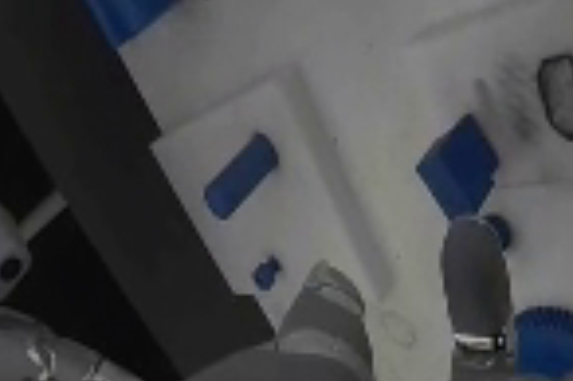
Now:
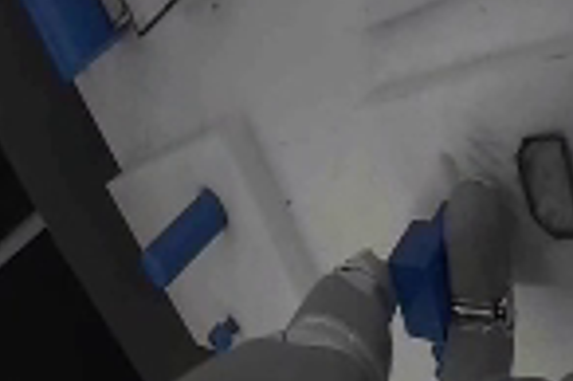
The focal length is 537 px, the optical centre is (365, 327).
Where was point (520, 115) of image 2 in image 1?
[539, 43]
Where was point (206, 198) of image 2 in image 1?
[257, 141]
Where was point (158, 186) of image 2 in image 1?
[207, 138]
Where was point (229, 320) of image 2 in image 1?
[271, 259]
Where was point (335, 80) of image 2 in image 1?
[383, 27]
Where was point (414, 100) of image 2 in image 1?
[453, 36]
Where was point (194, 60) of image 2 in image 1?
[249, 19]
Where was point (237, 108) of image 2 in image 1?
[290, 58]
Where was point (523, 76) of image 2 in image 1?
[541, 11]
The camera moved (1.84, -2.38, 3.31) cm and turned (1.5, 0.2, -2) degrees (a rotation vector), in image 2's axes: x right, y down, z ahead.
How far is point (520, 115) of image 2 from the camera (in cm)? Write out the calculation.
Same point in image 1: (539, 43)
Lens distortion: too large to triangulate
Depth ≈ 11.6 cm
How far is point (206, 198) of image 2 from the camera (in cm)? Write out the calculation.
Same point in image 1: (257, 141)
Lens distortion: too large to triangulate
Depth ≈ 22.0 cm
